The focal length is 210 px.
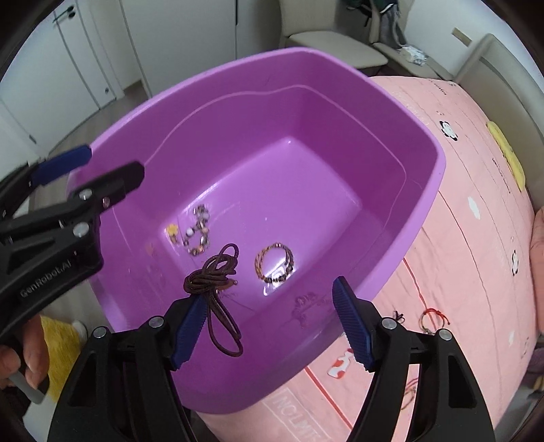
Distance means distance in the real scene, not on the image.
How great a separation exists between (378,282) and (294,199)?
0.23 meters

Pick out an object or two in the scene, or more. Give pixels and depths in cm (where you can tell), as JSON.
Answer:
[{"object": "yellow flower charm", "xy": [172, 230], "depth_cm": 29.8}, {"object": "beaded bracelet", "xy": [199, 231]}, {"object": "purple tub", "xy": [425, 190], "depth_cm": 15.0}, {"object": "red-and-white charm", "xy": [342, 367], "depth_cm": 26.1}, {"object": "red string bracelet", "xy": [434, 316]}, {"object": "braided bracelet", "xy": [274, 264]}]

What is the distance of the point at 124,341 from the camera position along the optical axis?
6.1 centimetres

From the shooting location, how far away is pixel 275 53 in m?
0.19

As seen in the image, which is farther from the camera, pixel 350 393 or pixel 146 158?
pixel 350 393

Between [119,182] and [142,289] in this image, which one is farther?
[142,289]

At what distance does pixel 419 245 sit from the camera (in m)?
0.33

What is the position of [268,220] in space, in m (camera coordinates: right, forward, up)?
(-0.007, 0.319, 0.018)

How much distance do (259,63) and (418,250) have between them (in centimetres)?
40.4

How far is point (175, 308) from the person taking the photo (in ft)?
0.28

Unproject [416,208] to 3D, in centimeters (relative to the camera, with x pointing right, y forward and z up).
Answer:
(11.8, 14.3, 1.9)

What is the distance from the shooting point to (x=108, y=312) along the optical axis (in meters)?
0.10

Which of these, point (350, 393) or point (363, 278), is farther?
point (350, 393)

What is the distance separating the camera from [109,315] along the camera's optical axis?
9.6cm

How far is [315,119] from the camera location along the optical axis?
0.30 m

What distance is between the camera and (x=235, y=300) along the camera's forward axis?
28.2 cm

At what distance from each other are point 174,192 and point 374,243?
0.26 metres

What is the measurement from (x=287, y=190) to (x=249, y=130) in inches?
4.54
